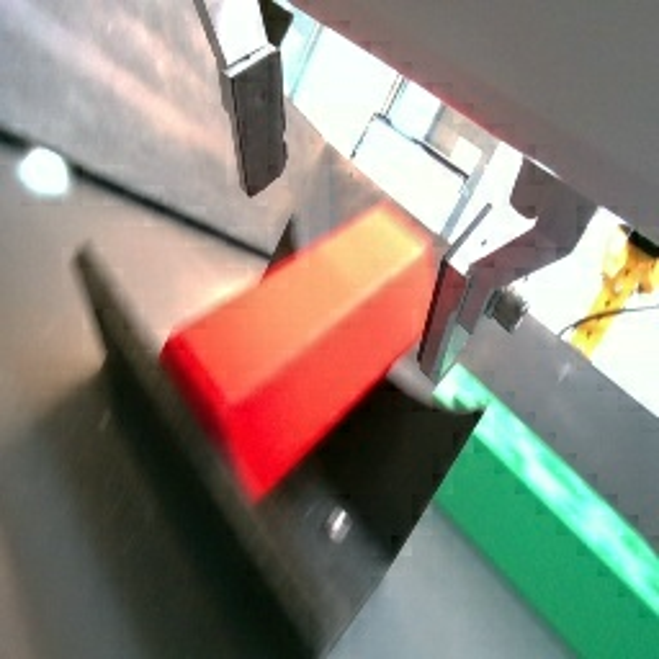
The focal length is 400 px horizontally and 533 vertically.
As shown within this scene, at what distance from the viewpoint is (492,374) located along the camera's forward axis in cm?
56.4

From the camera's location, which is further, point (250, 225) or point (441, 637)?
point (250, 225)

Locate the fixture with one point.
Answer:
(284, 529)

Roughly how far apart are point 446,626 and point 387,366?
0.101 meters

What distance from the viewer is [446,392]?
0.307 metres

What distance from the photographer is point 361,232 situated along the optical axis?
6.31 inches

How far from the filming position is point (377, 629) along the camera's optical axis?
0.154m

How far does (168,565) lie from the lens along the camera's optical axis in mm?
117

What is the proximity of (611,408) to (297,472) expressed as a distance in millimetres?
499

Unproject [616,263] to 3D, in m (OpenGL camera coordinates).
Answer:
(0.402, 0.067, -0.543)

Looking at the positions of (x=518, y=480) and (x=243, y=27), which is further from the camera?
(x=518, y=480)

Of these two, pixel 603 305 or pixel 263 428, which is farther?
pixel 603 305

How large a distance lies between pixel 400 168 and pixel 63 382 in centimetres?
185.0

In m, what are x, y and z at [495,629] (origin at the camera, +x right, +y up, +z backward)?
(0.091, -0.118, -0.209)

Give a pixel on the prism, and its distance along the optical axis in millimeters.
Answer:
(299,341), 122 millimeters

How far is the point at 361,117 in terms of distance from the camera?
6.352 ft

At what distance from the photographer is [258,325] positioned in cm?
12.3

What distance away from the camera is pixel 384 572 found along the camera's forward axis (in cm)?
17.3

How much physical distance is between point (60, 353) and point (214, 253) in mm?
228
